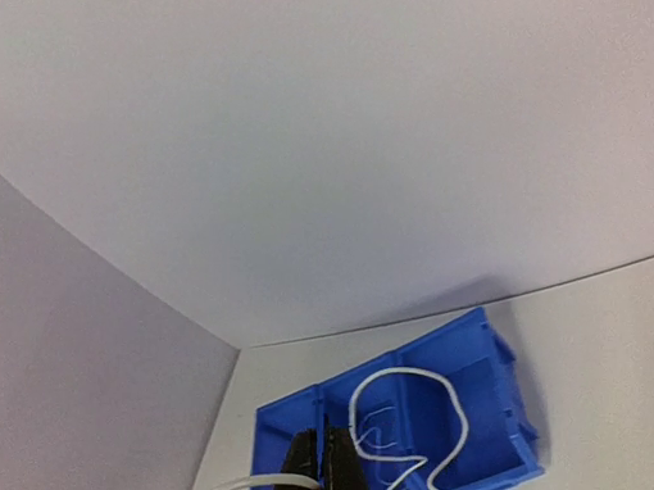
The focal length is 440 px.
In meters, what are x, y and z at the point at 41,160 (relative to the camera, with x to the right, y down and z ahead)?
(-0.553, -0.157, 0.721)

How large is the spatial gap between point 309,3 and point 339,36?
48mm

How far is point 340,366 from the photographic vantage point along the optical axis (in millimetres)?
879

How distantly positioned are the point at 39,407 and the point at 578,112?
1.053 m

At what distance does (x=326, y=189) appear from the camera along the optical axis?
0.613 metres

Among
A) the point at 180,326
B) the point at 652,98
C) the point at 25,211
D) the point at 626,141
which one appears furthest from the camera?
the point at 180,326

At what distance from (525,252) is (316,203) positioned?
1.054 feet

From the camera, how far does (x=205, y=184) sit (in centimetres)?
66.5

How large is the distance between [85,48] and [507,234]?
64.7 centimetres

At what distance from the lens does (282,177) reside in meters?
0.615

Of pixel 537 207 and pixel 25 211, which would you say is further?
pixel 25 211

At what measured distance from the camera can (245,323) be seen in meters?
1.025

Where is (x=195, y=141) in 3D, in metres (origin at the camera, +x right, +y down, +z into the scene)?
(-0.187, -0.146, 0.597)

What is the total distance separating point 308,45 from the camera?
0.443 meters

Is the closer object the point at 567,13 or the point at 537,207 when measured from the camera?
the point at 567,13

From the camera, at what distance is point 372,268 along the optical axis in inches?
28.78

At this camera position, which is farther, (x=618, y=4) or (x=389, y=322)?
(x=389, y=322)

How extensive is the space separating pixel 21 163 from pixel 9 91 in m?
0.201

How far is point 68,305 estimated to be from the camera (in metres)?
0.861

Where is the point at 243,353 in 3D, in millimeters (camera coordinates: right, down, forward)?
(-225, 293, 1150)

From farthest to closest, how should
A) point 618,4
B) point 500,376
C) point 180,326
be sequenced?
point 180,326
point 500,376
point 618,4

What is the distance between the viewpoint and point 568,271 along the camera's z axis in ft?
2.043

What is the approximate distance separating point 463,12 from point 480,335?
44.9cm
